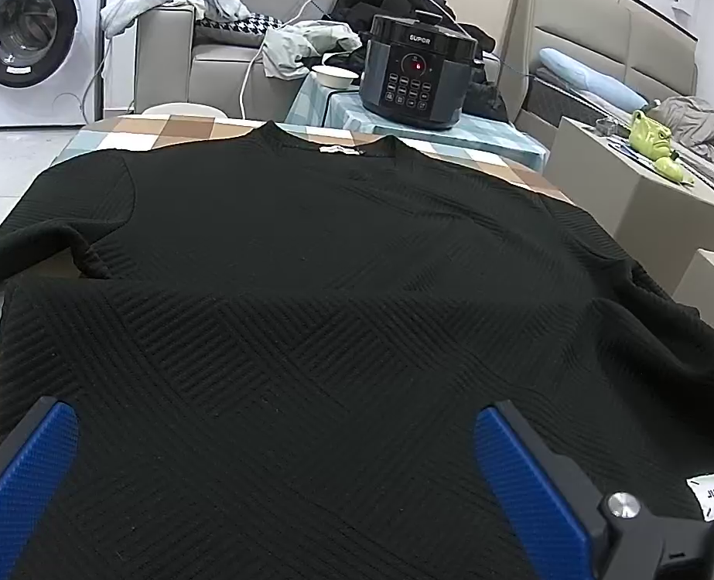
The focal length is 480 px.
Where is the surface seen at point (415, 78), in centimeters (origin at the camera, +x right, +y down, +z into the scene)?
(17.8, -57.5, 121.5)

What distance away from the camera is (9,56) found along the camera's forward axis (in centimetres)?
159.0

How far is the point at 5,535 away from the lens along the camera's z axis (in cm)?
6.6

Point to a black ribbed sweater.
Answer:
[287,258]

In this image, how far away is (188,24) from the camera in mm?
1657

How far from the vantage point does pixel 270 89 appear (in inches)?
72.31

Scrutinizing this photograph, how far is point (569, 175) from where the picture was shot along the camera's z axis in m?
1.222

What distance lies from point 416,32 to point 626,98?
2317 millimetres

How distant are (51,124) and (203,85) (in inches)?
39.44

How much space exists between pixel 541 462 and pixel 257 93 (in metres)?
1.987

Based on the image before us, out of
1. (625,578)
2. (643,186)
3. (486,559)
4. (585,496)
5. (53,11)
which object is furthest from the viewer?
(53,11)

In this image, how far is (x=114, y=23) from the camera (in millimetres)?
1536

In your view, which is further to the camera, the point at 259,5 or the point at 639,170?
the point at 259,5

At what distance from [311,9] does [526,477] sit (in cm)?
287.8

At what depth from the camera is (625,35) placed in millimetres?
2906

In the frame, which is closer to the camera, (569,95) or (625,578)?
(625,578)

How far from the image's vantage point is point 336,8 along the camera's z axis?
2334mm

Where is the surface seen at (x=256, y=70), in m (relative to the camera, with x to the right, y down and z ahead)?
(-0.392, -0.910, 1.790)
